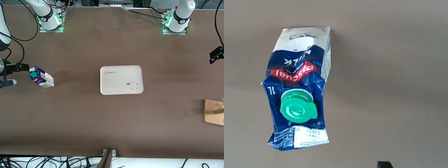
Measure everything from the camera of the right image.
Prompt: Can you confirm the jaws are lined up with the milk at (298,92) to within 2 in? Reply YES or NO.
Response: YES

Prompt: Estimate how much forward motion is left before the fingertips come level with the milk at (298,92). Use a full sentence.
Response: Measured along the approach axis, the fingertips are short of the milk at (298,92) by 8.3 cm.

